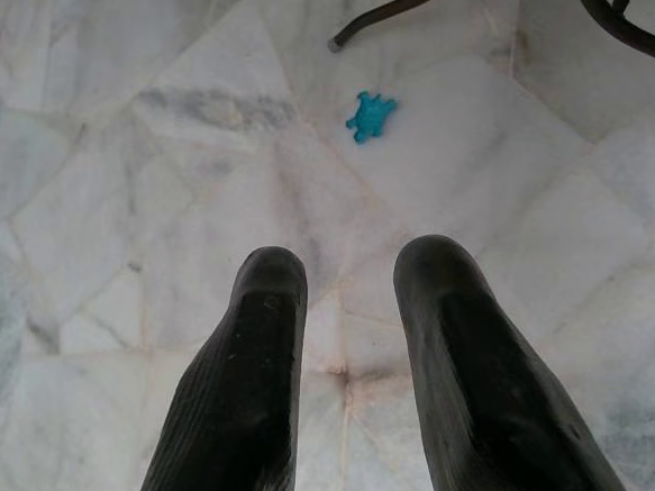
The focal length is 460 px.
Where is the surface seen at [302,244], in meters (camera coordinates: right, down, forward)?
(-0.044, -0.003, 0.778)

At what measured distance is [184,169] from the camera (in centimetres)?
89.2

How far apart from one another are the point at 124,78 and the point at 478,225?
825 millimetres

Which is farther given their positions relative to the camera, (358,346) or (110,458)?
(110,458)

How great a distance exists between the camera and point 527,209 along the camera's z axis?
2.232ft

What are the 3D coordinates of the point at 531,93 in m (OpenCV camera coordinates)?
(0.334, -0.249, 0.743)

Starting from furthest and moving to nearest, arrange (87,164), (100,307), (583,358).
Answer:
(87,164) → (100,307) → (583,358)

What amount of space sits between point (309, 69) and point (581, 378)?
0.683 metres

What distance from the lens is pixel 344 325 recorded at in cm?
72.3

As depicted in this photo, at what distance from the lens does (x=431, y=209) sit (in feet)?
2.375

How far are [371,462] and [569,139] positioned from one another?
0.567m

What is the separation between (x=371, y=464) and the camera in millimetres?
663

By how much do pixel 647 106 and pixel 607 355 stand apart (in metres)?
0.372

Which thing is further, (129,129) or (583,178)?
(129,129)

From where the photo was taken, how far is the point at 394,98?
79.8 centimetres

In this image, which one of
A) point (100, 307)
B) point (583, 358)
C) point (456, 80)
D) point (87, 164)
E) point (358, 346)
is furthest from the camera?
point (87, 164)

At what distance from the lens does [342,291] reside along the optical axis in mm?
736

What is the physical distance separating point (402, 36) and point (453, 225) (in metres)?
0.375

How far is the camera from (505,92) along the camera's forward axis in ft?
2.489

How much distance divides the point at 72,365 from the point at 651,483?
95.1 centimetres

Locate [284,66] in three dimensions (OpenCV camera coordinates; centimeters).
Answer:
(-8.4, -34.8, 87.6)

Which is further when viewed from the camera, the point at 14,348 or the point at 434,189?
the point at 14,348

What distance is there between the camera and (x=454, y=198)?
71.9 cm
